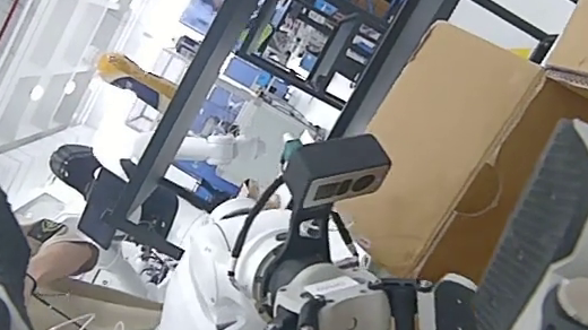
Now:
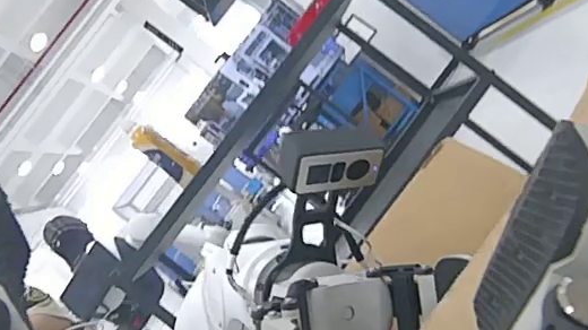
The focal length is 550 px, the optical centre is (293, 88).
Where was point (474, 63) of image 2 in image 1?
out of view
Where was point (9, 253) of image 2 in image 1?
on the gripper
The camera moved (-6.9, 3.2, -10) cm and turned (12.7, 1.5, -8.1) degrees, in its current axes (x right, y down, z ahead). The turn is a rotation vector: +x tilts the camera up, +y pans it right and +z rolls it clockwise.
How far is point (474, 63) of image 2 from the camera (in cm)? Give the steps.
Same point in image 1: out of view, so can't triangulate
Depth by eye ≈ 112.8 cm
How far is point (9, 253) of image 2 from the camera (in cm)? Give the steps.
Same point in image 1: it moves with the camera, so can't triangulate
Depth by eye ≈ 9.6 cm
